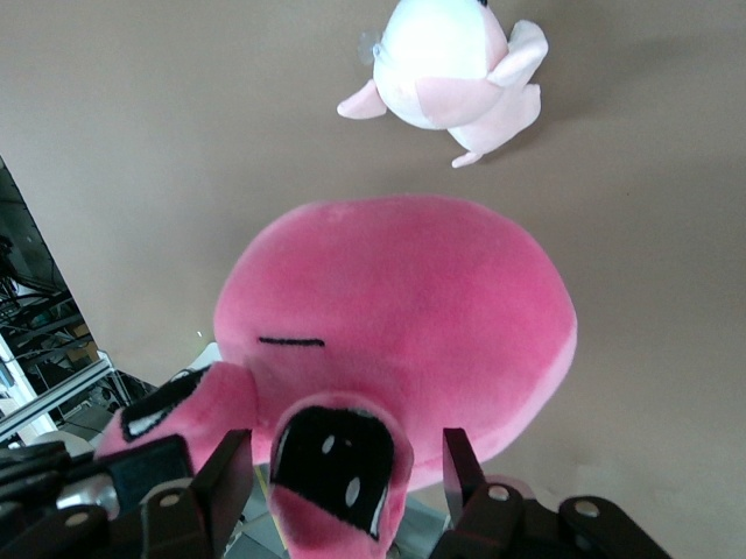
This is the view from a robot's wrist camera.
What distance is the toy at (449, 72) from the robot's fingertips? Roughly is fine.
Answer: 11 in in a straight line.
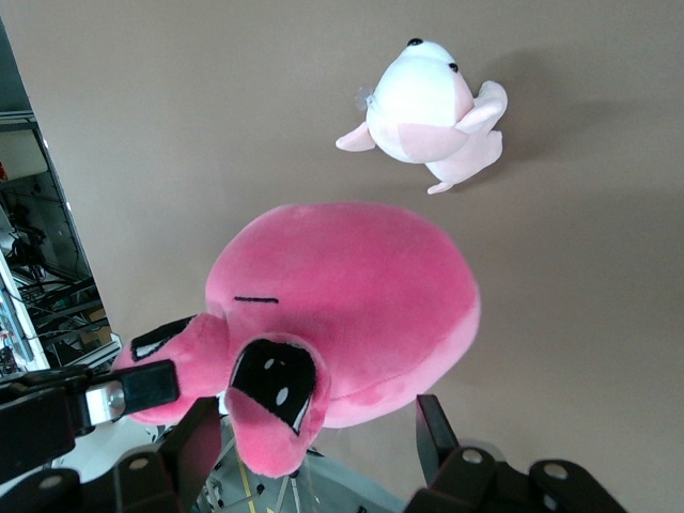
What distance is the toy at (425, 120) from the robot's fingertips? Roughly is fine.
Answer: 12 in in a straight line.
